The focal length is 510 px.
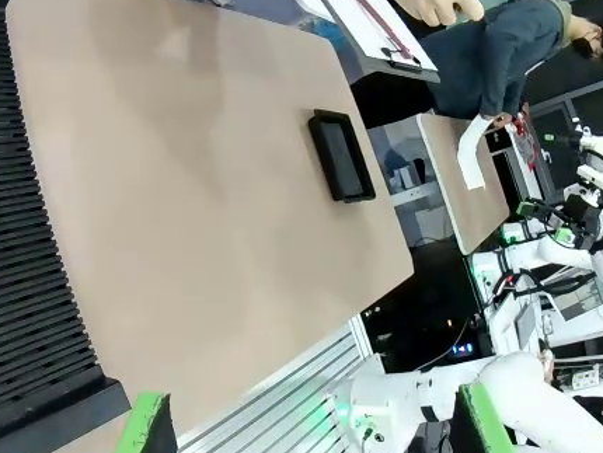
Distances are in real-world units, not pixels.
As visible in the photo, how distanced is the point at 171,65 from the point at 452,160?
165.7 cm

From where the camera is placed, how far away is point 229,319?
2.110ft

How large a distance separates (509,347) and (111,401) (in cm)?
194.1

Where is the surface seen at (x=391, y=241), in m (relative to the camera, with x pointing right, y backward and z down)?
(0.199, -1.106, 0.033)

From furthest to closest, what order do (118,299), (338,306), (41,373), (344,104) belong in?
1. (344,104)
2. (338,306)
3. (118,299)
4. (41,373)

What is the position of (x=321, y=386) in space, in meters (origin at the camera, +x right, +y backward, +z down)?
(0.041, -0.998, 0.324)

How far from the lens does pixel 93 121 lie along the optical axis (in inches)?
21.96

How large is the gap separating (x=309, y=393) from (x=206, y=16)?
0.721 meters

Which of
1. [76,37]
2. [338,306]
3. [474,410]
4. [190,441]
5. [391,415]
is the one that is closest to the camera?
[474,410]

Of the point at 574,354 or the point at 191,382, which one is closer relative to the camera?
the point at 191,382

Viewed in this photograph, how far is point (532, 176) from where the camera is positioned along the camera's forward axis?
165.15 inches

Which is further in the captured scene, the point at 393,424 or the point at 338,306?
the point at 393,424

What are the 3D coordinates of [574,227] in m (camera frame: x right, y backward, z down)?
(0.523, -0.881, -0.003)

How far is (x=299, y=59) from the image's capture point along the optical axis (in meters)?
1.014

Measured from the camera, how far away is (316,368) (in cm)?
100.3

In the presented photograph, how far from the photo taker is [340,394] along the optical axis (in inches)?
39.43

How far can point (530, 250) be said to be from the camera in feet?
6.301

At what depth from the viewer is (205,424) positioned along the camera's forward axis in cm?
73.9

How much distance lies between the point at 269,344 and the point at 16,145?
420mm

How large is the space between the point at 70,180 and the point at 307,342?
1.398 ft

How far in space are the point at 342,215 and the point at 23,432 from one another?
2.352 ft

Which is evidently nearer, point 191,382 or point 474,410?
point 474,410

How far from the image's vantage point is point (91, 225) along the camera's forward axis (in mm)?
518
